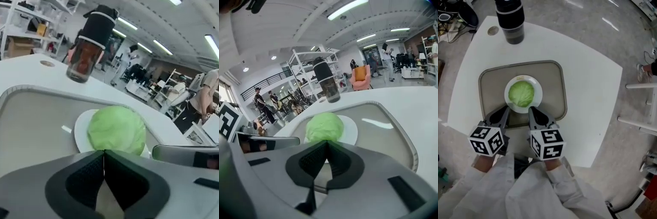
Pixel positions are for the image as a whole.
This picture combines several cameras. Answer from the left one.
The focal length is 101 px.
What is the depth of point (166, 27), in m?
2.864
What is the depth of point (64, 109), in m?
0.194
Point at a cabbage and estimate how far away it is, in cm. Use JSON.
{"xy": [117, 130], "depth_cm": 12.5}
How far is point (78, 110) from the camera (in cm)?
21.4
